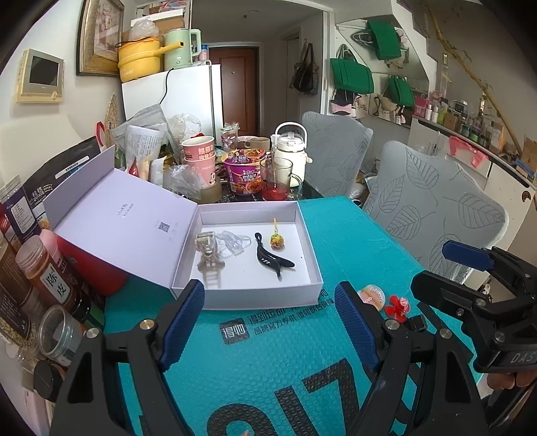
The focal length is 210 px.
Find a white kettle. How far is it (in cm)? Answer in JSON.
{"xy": [289, 146], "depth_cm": 55.1}
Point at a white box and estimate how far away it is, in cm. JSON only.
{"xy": [109, 212], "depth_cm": 27.7}
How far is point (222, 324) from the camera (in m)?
0.28
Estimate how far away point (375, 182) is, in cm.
56.9
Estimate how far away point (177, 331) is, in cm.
7.5
